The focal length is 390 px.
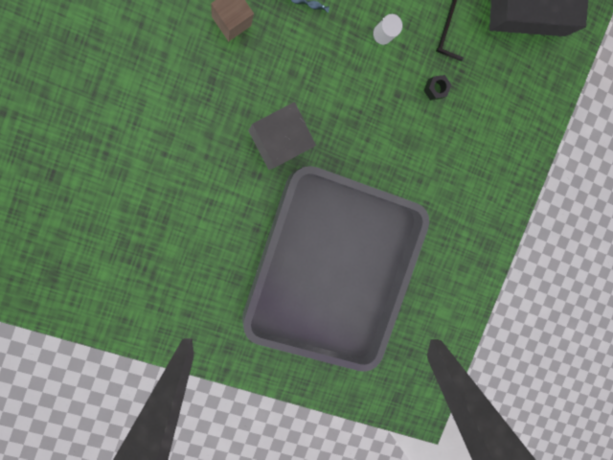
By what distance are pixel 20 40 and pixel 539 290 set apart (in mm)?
1313

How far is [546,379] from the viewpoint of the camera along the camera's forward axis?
4.024ft

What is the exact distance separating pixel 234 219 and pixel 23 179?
0.172 metres

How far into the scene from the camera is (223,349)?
350 mm

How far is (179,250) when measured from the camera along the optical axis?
1.089ft

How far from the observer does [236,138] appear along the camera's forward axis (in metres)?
0.333

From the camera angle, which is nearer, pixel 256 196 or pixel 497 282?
pixel 256 196

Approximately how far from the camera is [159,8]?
30.9cm

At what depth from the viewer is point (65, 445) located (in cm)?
92.2

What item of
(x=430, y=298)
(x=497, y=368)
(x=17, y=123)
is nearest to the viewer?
(x=17, y=123)

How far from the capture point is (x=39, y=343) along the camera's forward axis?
884mm

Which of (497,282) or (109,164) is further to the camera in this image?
(497,282)

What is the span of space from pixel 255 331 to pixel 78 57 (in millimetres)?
271

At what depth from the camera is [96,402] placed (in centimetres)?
92.9

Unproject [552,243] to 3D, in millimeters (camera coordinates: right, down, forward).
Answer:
(707, 40, 1179)

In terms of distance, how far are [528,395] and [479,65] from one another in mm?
1174

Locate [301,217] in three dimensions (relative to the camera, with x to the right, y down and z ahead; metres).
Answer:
(-0.006, -0.012, 0.351)
